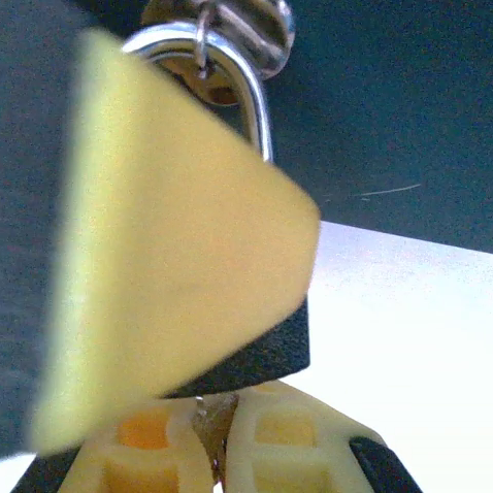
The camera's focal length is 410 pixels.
hand lateral shift for the padlock at (270,354): 0.8 cm to the right
distance, fingertips to the key at (214,423): 2.4 cm
